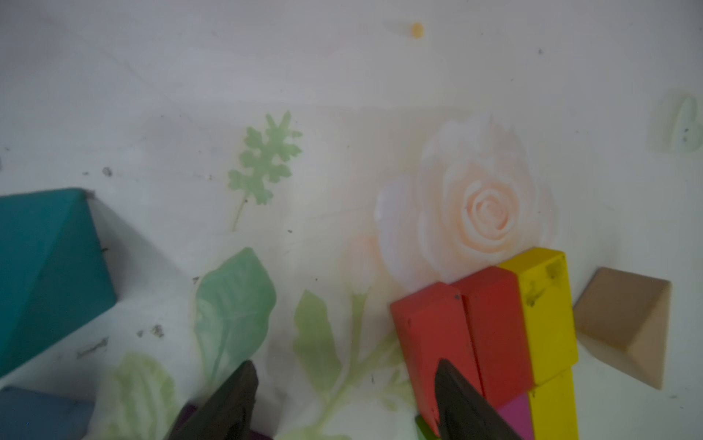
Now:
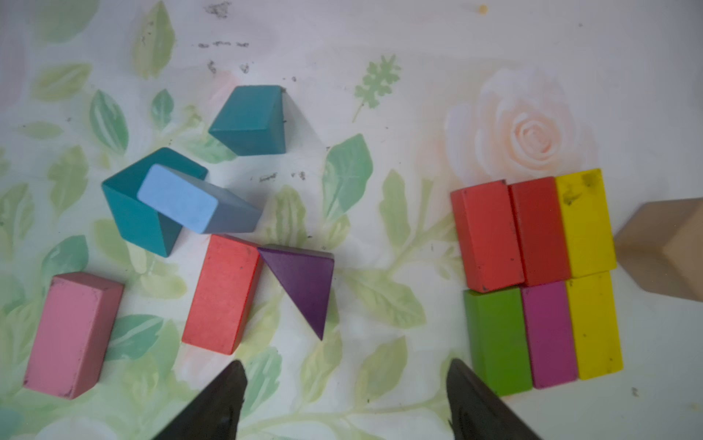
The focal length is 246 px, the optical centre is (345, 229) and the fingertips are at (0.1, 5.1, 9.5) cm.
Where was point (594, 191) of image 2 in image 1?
[558, 282]
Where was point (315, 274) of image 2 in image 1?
out of view
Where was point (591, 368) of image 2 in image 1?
out of view
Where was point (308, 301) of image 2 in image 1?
out of view
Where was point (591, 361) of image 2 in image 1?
out of view
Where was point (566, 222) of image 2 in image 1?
[529, 326]
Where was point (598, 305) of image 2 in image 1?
[560, 406]
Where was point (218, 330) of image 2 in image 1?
out of view
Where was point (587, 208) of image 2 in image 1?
[551, 304]
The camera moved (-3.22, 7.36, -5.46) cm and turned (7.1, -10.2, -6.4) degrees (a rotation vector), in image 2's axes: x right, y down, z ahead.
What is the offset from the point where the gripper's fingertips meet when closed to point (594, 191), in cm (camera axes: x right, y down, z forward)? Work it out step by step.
In image 1: (558, 282)
Lens distortion: small
With the camera's turn undone = (558, 282) rotated by (-7.1, 10.2, 6.4) degrees = (652, 363)
Parallax in y = 363 - 191 = 172 px
Pixels from centre = 363 - 229 = 134 px
Depth = (focal length · move down - pixels from centre · move ahead) / parallax = (246 · 7.36 - 134 · (-5.46)) / 172 = (1810.56 - (-731.64)) / 172 = 2542.2 / 172 = 14.8 cm
Right of the camera = (x - centre x) · depth / focal length = (594 - 345) · 14.8 / 246 = 15.0 cm
Down from the camera = (y - centre y) · depth / focal length = (191 - 229) · 14.8 / 246 = -2.3 cm
Offset = (right, down, depth) - fingertips = (15.0, -2.3, 14.8) - (0.1, 5.1, 9.5) = (14.9, -7.4, 5.3) cm
Is that point where the fingertips would close? no
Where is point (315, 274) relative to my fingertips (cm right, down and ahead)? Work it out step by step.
In image 1: out of view, so can't triangulate
Depth by eye ≈ 13.0 cm
Right of the camera ≈ -1.6 cm
Down from the camera ≈ 2.2 cm
Offset = (right, down, depth) - fingertips = (-1.6, 2.2, 13.0) - (0.1, 5.1, 9.5) = (-1.7, -2.9, 3.5) cm
Is that point where the fingertips would close? no
